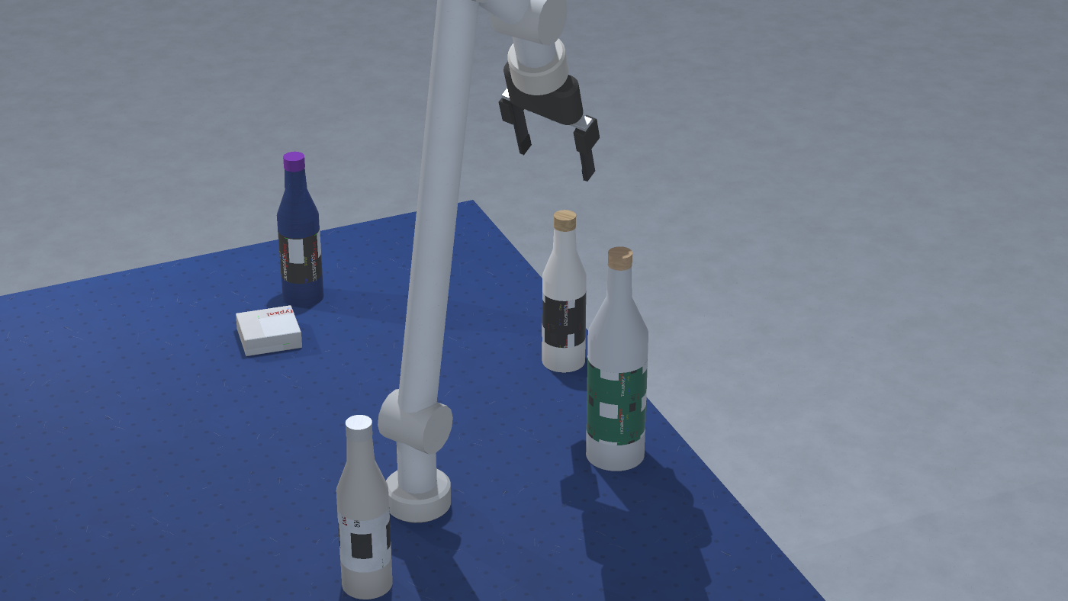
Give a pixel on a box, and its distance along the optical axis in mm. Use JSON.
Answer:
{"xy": [268, 330], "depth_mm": 2839}

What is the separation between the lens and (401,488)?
2.502 meters

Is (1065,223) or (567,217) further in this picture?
(1065,223)

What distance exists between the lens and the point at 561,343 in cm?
277.2

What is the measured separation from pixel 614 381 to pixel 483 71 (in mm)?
3076

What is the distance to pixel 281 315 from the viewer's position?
9.429 ft

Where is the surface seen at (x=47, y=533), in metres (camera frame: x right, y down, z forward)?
(-0.598, 0.286, 2.482)

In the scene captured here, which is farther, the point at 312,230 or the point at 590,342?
the point at 312,230

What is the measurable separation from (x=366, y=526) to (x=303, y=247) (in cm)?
68.1

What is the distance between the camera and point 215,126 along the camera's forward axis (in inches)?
205.00

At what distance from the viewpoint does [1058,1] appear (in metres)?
5.932

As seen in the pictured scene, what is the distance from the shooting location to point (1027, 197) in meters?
4.876

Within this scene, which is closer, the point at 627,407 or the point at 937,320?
the point at 627,407

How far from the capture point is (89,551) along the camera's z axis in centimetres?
245.2

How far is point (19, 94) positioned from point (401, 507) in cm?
323.2

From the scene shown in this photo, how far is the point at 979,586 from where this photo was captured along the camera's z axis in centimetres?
360.2

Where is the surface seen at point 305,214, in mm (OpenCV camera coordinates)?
(-325, -122, 2876)

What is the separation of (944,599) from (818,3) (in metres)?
2.732
